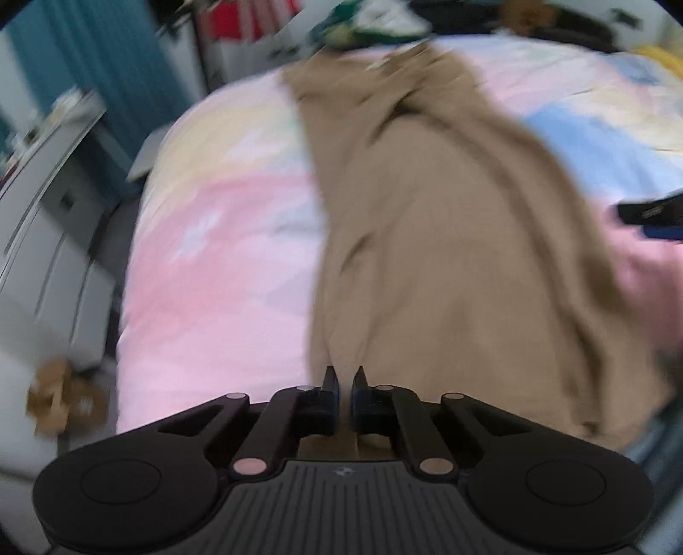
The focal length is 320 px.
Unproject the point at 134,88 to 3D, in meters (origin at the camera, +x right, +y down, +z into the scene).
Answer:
(-1.156, -1.129, 1.172)

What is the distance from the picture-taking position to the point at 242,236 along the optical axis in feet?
0.986

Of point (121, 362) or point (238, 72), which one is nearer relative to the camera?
point (121, 362)

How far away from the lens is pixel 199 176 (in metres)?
0.373

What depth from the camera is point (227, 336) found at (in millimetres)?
244

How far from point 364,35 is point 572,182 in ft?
4.137

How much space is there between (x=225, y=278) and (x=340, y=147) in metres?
0.179

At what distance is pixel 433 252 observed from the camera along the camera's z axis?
0.223m

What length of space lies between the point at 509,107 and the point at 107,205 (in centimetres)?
221.3

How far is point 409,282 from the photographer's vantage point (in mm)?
209

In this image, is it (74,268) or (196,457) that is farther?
(74,268)

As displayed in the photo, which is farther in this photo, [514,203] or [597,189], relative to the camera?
[597,189]

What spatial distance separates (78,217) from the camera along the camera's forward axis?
131.5 centimetres

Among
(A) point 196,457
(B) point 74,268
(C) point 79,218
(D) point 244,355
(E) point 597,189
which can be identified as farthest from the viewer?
(C) point 79,218

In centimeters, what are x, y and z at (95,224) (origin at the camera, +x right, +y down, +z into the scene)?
(-154.5, -43.7, 148.6)

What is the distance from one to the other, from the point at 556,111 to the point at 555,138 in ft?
0.404

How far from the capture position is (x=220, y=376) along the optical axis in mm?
226

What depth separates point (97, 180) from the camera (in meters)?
1.449

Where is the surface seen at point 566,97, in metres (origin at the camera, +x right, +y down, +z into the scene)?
(0.442, -0.395, 0.428)

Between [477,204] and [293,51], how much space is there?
113.5 centimetres

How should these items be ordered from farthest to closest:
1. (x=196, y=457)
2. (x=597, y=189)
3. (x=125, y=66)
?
(x=125, y=66)
(x=597, y=189)
(x=196, y=457)

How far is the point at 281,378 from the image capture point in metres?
0.220

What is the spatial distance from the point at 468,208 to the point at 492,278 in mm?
64
